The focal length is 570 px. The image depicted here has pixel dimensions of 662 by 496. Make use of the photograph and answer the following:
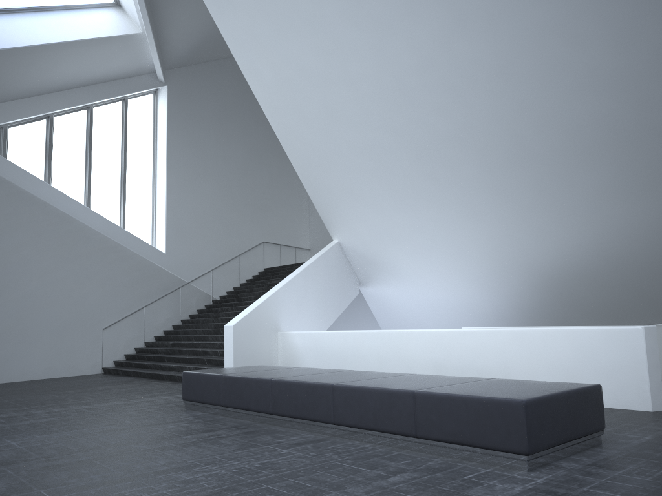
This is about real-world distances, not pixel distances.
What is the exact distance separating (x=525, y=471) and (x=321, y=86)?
9040 mm

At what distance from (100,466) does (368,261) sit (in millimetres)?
12377

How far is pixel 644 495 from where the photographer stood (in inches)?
155

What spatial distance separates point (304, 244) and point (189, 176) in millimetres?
7265

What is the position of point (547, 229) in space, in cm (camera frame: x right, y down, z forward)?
(415, -35, 1101)

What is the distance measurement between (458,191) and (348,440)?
698 centimetres

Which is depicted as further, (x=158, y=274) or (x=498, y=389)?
(x=158, y=274)

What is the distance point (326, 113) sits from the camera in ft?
40.9

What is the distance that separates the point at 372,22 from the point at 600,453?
24.3ft

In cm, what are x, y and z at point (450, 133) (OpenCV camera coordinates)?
(221, -211, 1057)

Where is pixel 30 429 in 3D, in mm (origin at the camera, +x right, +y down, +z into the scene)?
(-3811, 2309, 7275)

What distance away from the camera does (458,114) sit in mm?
10076

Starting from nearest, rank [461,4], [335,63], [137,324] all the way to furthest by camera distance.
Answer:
[461,4], [335,63], [137,324]

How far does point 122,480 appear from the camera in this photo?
4.71 m

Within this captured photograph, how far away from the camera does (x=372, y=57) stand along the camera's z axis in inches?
405

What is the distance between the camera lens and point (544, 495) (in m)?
4.00

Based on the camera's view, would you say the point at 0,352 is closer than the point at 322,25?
No

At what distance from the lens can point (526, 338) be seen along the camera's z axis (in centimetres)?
871

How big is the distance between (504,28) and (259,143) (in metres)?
16.7

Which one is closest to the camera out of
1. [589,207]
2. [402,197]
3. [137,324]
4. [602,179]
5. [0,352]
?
[602,179]

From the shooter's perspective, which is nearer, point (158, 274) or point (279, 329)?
point (279, 329)

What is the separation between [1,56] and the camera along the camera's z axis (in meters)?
13.3

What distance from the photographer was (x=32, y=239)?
49.8 ft
